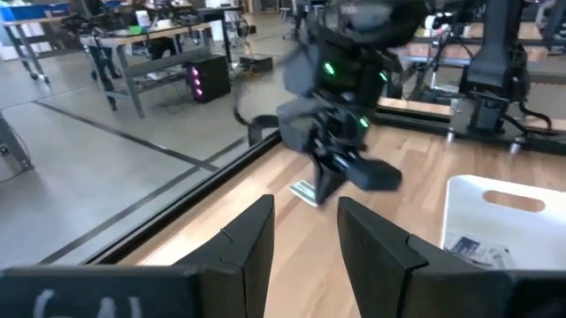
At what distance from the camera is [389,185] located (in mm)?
331

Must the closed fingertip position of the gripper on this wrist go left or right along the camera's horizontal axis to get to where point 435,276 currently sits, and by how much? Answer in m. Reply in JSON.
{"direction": "right", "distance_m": 0.017}

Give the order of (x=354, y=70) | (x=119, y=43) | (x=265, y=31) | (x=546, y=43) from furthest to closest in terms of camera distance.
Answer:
(x=265, y=31)
(x=119, y=43)
(x=546, y=43)
(x=354, y=70)

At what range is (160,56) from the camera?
3.553m

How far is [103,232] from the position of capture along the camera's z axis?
169.5 centimetres

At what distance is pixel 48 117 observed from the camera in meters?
3.535

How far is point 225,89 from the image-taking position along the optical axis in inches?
149.25

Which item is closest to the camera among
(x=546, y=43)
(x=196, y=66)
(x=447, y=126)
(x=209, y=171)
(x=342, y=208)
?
(x=342, y=208)

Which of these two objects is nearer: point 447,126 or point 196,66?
point 447,126

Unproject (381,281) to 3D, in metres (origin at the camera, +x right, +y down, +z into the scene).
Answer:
(0.024, 0.030, 0.071)

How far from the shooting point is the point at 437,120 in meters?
0.640

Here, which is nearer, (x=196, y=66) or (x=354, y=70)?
(x=354, y=70)

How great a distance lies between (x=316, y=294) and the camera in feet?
1.016

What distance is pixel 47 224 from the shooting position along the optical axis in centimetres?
180.1

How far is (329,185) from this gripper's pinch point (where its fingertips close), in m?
0.297

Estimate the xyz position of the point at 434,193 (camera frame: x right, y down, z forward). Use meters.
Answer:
(0.232, 0.048, 0.442)

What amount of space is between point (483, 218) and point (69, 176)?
9.154 ft

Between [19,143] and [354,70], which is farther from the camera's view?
[19,143]

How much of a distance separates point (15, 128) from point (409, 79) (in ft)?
13.801

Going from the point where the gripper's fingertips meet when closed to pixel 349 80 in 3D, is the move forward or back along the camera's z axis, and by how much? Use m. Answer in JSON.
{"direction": "forward", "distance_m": 0.207}

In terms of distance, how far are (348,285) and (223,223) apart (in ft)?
0.640

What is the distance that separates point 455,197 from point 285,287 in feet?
0.818

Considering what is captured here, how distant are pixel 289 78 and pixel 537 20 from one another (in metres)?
1.628

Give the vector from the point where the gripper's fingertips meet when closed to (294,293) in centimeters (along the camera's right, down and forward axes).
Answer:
(0.1, 12.5, 20.3)

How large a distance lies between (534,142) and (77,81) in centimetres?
549.8

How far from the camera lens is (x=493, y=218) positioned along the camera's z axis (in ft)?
1.153

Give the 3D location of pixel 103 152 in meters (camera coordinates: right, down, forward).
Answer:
(-1.670, -0.089, 2.628)
